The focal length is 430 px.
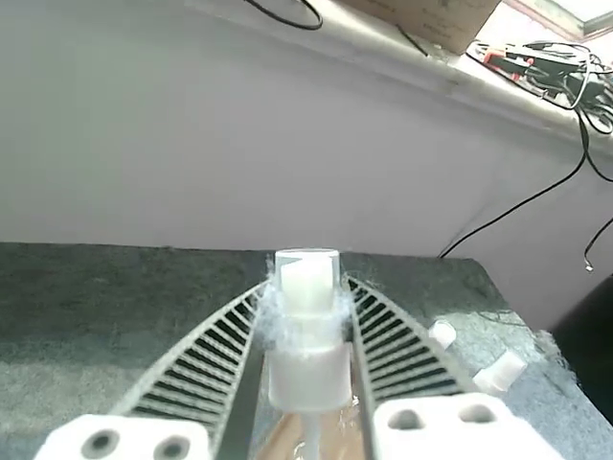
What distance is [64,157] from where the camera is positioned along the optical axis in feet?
1.164

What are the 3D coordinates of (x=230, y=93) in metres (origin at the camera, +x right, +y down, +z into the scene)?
(-0.065, -0.115, 0.368)

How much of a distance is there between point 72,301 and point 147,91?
0.189m

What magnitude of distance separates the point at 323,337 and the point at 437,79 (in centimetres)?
34.3

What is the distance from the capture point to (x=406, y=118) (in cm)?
45.1

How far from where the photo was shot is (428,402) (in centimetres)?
7.9

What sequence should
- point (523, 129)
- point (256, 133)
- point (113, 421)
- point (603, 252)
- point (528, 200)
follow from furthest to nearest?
point (603, 252) > point (528, 200) > point (523, 129) > point (256, 133) > point (113, 421)

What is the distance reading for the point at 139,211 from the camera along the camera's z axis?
0.416m

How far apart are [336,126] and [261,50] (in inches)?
4.35

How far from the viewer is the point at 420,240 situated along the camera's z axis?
2.027ft

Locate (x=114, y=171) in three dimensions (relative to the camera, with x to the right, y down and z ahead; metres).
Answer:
(-0.168, -0.051, 0.378)

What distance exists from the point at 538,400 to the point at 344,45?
45.9 centimetres

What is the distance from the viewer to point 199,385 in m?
0.092

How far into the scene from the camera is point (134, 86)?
0.338 meters

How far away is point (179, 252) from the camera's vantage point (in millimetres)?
465

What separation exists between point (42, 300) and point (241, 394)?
0.340 m

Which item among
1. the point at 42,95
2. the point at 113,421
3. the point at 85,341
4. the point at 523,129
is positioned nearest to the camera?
the point at 113,421

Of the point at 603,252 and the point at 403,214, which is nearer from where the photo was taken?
the point at 403,214

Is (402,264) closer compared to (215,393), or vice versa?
(215,393)

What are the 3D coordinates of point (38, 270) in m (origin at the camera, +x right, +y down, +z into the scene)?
(-0.236, 0.037, 0.383)

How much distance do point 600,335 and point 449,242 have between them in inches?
26.81

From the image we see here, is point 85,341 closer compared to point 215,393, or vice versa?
point 215,393

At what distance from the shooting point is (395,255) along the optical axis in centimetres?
62.3
